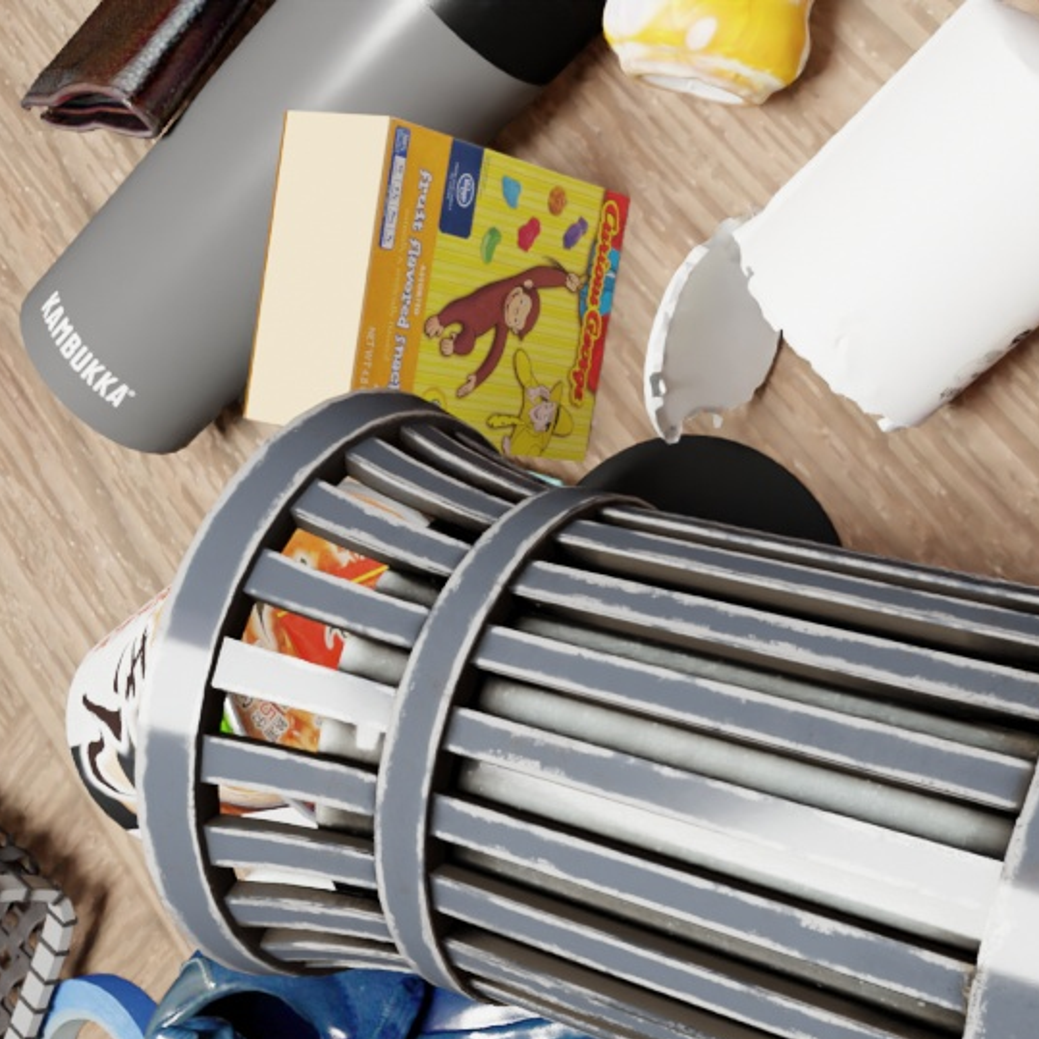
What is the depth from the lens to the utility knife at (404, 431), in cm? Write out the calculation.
Edges: (269, 442), (564, 477)
Physical size parallel to the image plane: about 10.7 cm
Apparent size = sqrt((564 - 269)^2 + (477 - 442)^2) = 297 px
Focal length: about 1770 px
Distance from the camera = focal length * physical size / apparent size = 1770 * 10.7 / 297 = 63.8 cm
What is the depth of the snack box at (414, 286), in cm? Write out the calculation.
Edges: (264, 264), (611, 315)
Physical size parallel to the image plane: about 11.0 cm
Apparent size = sqrt((611 - 264)^2 + (315 - 264)^2) = 351 px
Distance from the camera = focal length * physical size / apparent size = 1770 * 11.0 / 351 = 55.5 cm
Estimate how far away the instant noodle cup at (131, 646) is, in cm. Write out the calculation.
Edges: (65, 730), (355, 732)
Physical size parallel to the image plane: about 10.2 cm
Apparent size = sqrt((355 - 65)^2 + (732 - 730)^2) = 290 px
Distance from the camera = focal length * physical size / apparent size = 1770 * 10.2 / 290 = 62.3 cm
